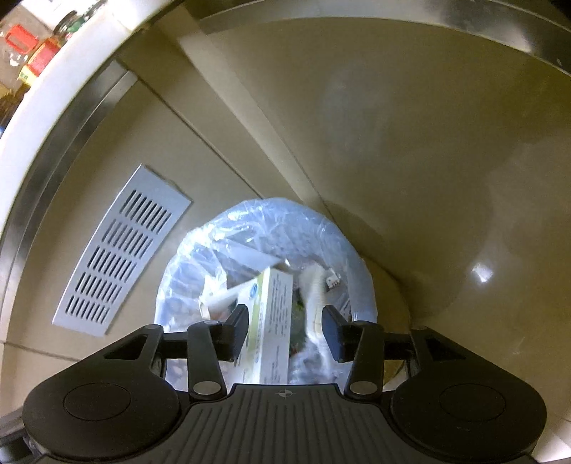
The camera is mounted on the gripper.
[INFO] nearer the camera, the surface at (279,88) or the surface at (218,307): the surface at (279,88)
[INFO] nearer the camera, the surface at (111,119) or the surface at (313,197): the surface at (111,119)
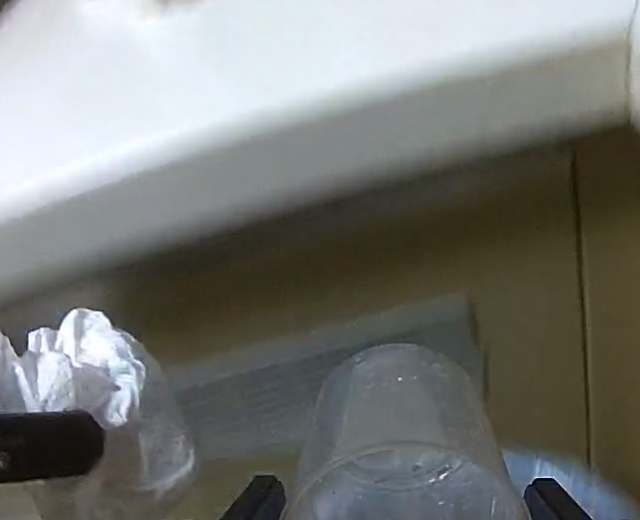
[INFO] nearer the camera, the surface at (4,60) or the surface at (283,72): the surface at (283,72)
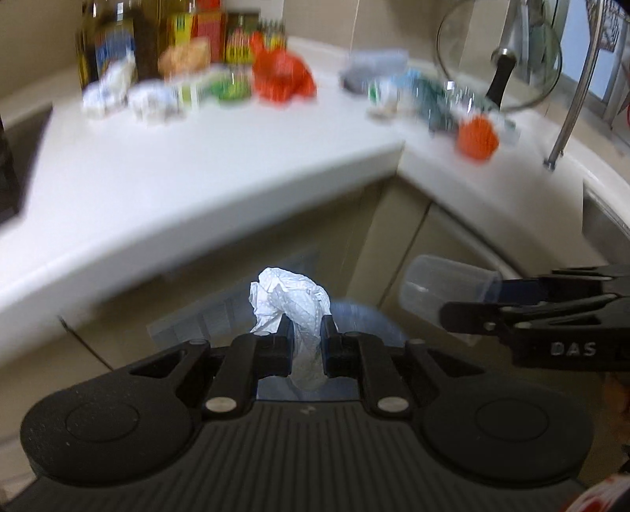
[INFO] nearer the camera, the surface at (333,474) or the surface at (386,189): the surface at (333,474)
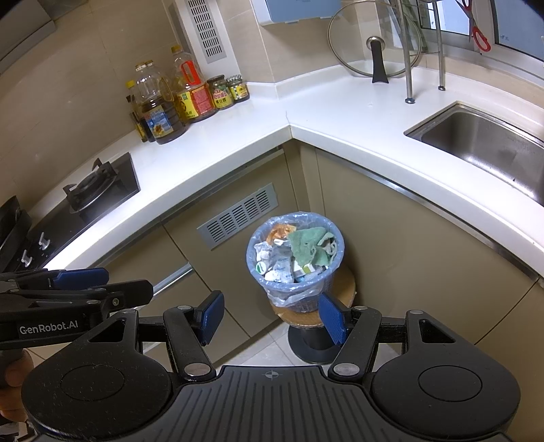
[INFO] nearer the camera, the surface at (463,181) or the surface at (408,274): the surface at (463,181)
